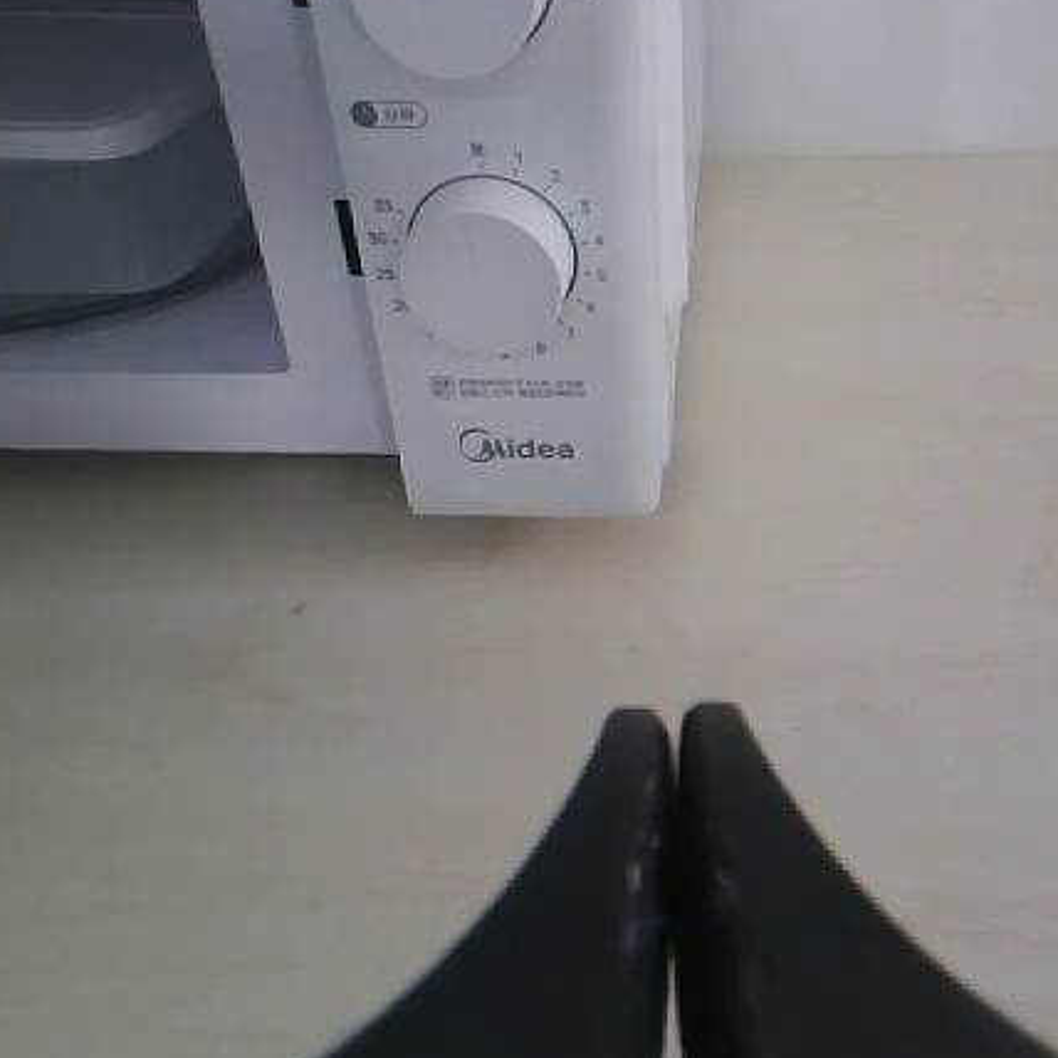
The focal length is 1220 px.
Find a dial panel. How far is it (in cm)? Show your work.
Pixel: (495, 270)
Endpoints: (457, 347), (516, 184)
Size in pixels = √((516 − 457)² + (347 − 184)²) = 173 px
True size ≈ 4.8 cm
Depth = focal length × true size / size in pixels = 1220 × 4.8 / 173 = 33.8 cm
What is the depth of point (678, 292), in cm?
44.6
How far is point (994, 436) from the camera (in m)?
0.45
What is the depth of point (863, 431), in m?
0.45
